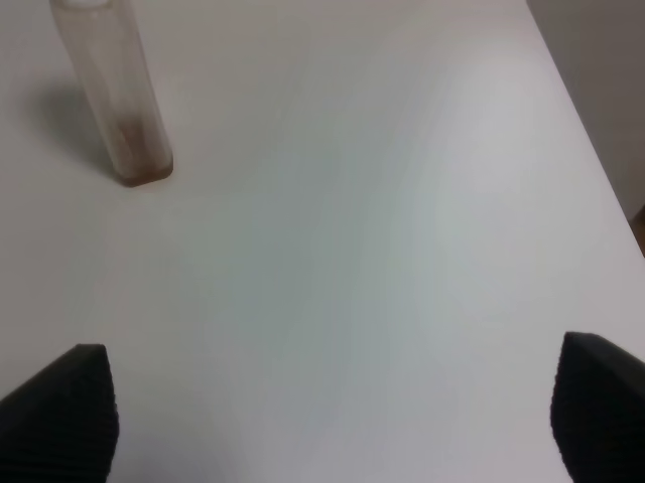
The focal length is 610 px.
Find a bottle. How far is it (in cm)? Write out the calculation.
Location: (99, 30)
Opposite edges: (86, 96), (148, 75)
Size in the image = √((148 − 86)² + (96 − 75)²) = 65 px
True size ≈ 3.9 cm
Depth = focal length × true size ÷ size in the image = 610 × 3.9 ÷ 65 = 36.6 cm
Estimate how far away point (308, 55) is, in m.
0.52
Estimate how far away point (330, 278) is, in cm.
39.7
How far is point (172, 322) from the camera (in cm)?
37.6
